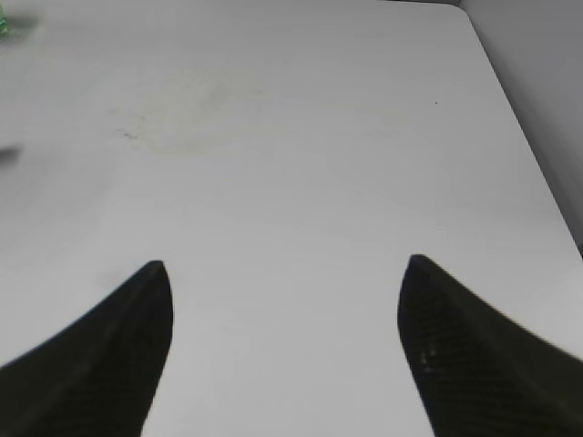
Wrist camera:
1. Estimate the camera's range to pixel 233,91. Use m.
0.478
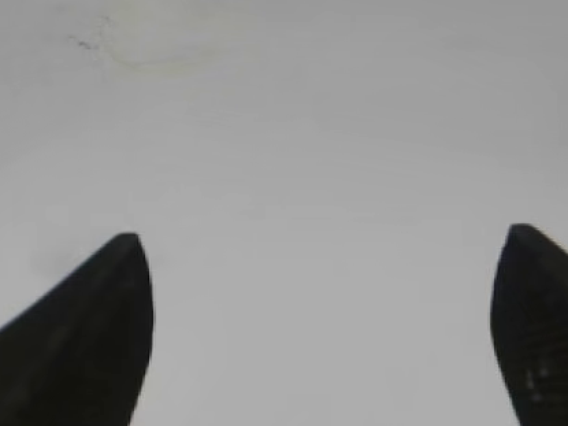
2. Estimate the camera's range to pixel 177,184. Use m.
0.374
